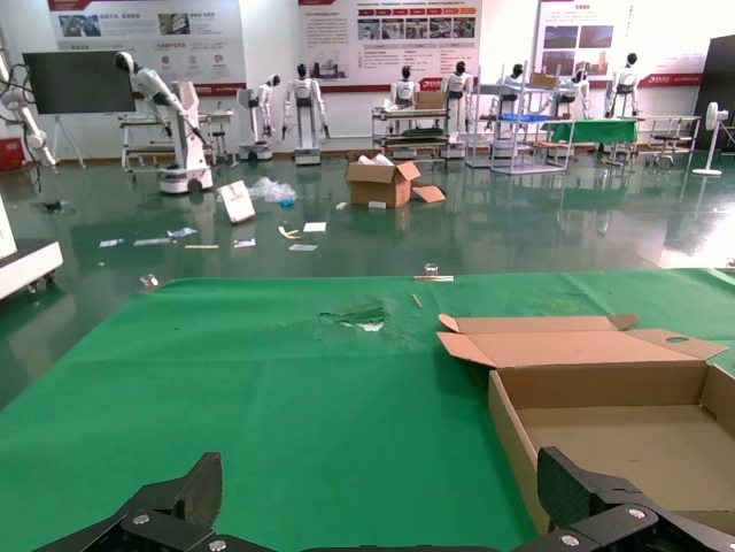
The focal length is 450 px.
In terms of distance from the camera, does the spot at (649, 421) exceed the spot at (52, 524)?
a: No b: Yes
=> b
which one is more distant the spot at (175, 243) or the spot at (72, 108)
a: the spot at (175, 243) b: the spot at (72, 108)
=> b
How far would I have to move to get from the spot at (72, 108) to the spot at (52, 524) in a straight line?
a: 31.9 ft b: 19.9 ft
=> b
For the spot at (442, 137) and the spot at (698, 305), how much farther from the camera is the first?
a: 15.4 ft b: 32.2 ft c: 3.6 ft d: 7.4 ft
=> a
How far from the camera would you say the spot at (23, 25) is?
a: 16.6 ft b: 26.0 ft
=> a
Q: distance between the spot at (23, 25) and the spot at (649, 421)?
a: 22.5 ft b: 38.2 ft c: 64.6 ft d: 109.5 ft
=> a
